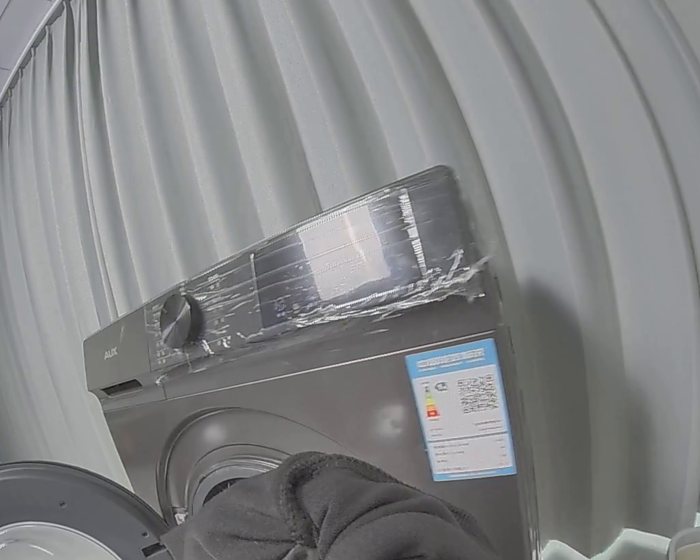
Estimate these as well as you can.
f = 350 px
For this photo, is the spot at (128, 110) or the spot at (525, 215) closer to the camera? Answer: The spot at (525, 215)
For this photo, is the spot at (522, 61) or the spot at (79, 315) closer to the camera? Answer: The spot at (522, 61)
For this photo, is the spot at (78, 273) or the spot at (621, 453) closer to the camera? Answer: The spot at (621, 453)
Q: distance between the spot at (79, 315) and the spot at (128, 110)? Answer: 0.891 m
